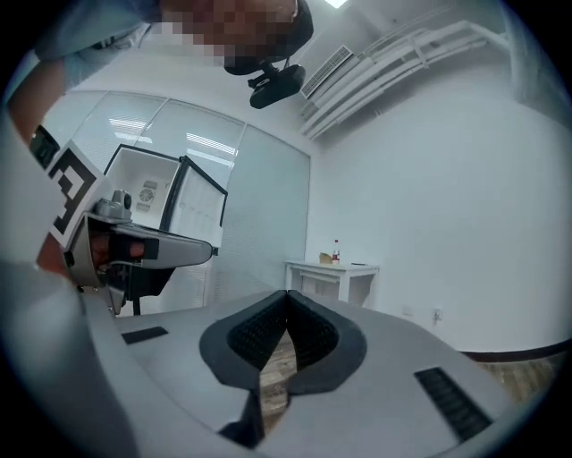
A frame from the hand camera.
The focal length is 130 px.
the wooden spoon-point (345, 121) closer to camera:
Not in view.
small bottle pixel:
(336, 252)
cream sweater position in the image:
Not in the image.
